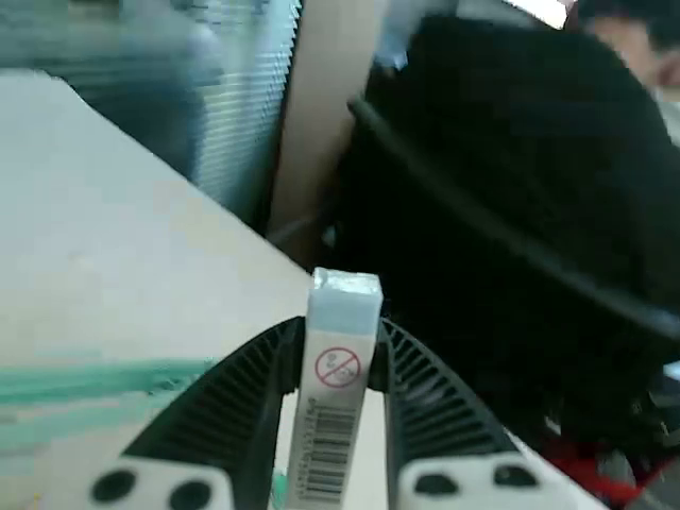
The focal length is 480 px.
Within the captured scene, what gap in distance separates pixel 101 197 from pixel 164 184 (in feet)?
0.26

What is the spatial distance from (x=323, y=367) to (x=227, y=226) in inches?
19.47

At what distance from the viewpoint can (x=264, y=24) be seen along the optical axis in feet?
3.71

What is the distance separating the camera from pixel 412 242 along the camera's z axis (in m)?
0.59

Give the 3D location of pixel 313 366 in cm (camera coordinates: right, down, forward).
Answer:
(-0.9, 2.9, 12.4)

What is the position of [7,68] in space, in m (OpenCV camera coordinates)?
(-0.497, -0.272, 0.693)

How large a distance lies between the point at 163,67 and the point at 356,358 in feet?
3.23

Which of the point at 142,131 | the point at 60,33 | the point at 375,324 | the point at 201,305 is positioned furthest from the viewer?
the point at 142,131

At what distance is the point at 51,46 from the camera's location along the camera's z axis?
2.415 ft

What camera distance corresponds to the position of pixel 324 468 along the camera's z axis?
0.14 m

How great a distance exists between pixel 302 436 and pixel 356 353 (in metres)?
0.03

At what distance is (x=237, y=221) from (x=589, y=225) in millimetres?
404

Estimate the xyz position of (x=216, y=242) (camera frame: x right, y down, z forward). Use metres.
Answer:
(-0.157, -0.015, 0.564)

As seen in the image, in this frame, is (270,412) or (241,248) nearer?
(270,412)

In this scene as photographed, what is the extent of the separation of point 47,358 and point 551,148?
1.655 feet

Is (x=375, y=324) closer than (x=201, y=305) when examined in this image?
Yes

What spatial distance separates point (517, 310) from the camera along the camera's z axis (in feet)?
1.76

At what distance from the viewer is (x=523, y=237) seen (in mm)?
505

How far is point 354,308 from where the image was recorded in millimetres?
120

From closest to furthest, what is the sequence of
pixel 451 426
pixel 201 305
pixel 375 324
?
pixel 451 426 < pixel 375 324 < pixel 201 305

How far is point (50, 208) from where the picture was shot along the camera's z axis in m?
0.51

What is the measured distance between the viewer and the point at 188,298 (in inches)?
19.35

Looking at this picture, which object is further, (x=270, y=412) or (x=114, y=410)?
(x=114, y=410)
